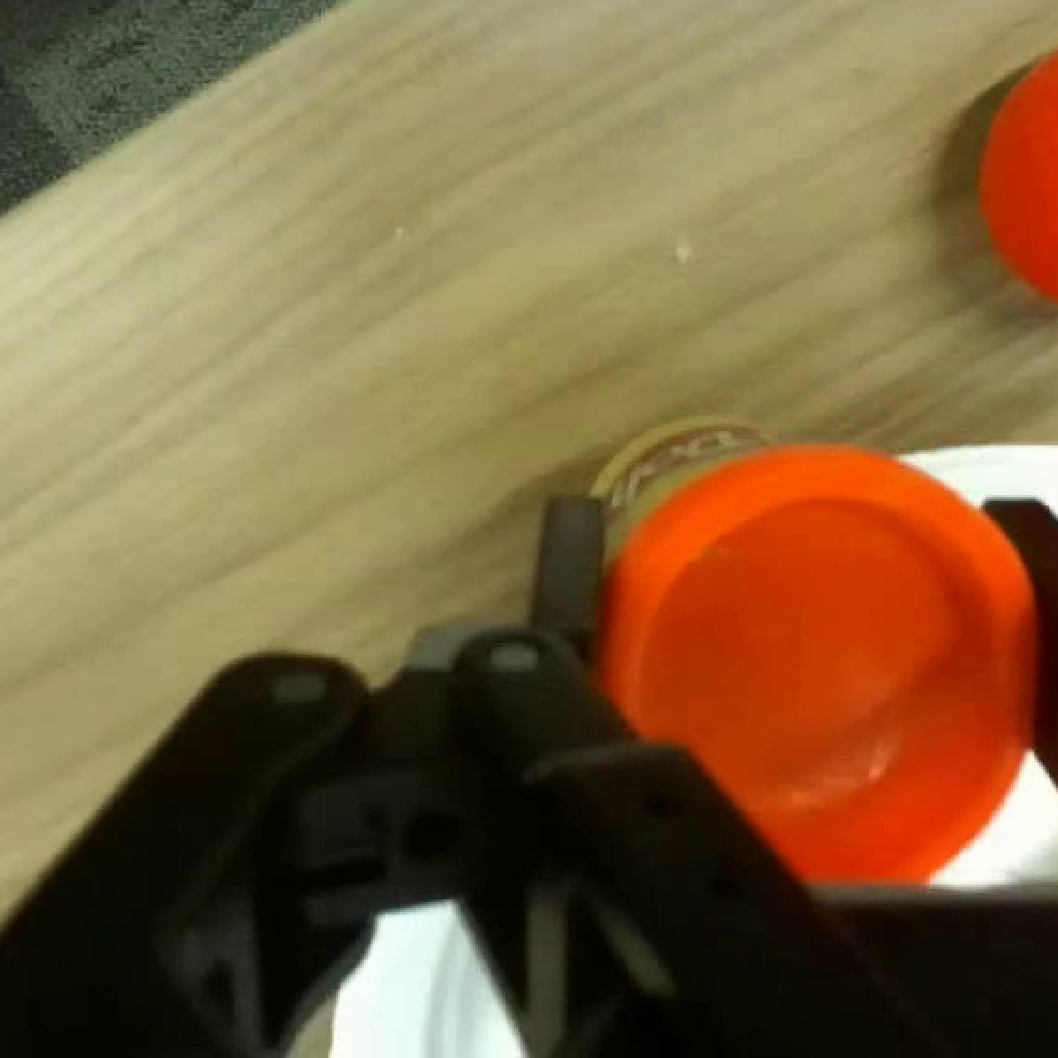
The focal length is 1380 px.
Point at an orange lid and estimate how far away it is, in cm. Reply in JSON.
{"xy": [816, 648], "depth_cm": 15.0}
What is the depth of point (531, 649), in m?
0.124
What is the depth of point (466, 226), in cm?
21.7
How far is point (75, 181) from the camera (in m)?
0.208
